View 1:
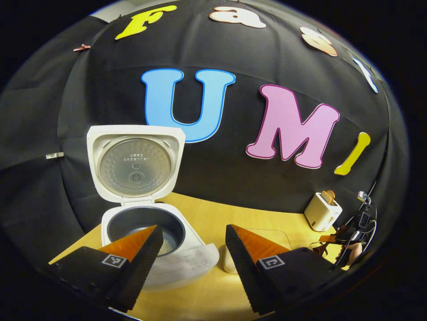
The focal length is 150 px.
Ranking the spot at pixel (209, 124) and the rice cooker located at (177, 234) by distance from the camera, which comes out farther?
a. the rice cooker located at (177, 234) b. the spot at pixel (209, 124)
b
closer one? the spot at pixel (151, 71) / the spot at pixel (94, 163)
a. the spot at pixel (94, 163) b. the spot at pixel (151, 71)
a
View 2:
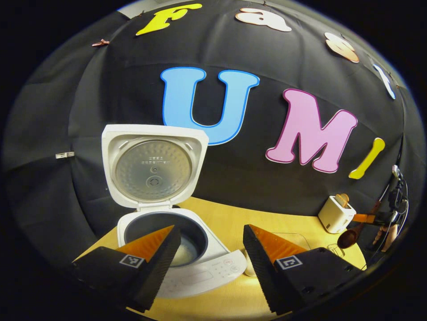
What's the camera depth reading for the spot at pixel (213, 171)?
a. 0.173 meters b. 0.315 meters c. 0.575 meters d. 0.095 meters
c
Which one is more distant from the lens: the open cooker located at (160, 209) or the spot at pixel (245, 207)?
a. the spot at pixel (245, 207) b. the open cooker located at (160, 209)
a
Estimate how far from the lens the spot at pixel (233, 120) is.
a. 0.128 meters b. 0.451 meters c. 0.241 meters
b
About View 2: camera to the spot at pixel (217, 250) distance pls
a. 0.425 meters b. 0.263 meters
b
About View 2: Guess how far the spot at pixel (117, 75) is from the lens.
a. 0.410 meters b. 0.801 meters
a
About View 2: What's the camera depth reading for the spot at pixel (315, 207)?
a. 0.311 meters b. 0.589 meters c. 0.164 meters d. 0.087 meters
b
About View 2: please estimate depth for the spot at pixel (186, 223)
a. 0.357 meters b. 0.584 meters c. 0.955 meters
a
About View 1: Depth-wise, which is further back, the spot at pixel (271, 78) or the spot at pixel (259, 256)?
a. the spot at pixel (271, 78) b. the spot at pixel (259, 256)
a
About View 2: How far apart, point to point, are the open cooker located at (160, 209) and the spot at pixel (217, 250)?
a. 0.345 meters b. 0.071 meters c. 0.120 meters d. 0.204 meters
d
